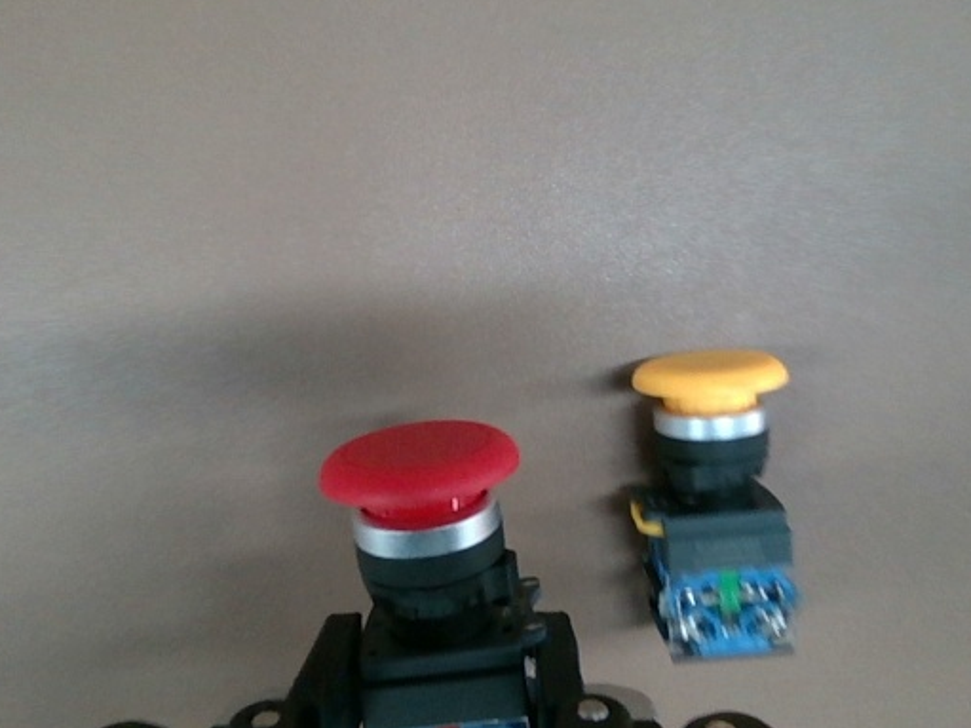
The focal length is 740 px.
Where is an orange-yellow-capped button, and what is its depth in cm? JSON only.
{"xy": [711, 498], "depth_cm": 18.4}
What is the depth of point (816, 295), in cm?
20.3
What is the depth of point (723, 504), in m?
0.184
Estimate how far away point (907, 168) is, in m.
0.198
